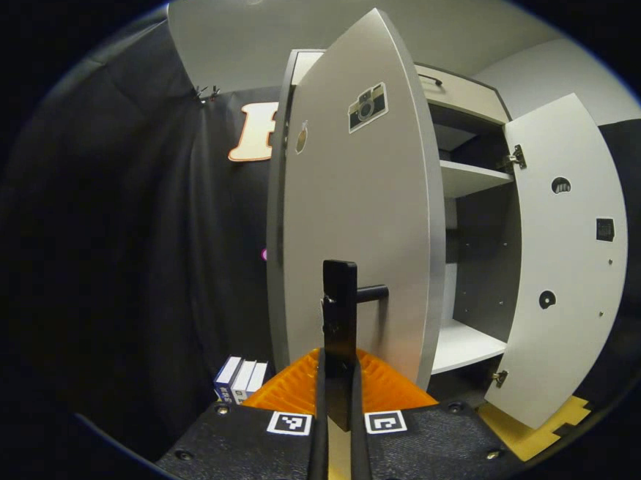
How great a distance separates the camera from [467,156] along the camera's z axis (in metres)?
0.533

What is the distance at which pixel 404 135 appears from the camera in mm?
127

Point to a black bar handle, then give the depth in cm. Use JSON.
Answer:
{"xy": [340, 301], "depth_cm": 11.8}

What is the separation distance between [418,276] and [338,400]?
10.0 centimetres

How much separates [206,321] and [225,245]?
1.034 ft

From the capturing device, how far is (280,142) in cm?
32.0

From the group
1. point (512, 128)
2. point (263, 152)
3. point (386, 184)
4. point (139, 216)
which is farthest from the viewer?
point (263, 152)

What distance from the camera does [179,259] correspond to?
654mm

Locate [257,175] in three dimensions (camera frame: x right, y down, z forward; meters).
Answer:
(-0.212, -0.242, 0.737)

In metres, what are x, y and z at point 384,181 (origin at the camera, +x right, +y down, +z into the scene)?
(0.041, -0.044, 0.143)

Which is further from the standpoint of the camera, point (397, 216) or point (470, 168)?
point (470, 168)

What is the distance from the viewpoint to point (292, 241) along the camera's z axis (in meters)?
0.282

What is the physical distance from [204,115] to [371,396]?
1046mm

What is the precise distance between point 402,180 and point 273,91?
0.925 meters

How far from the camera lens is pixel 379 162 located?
0.147m

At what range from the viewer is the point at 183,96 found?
0.565 m

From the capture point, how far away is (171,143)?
58.1cm

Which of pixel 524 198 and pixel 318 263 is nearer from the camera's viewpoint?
pixel 318 263
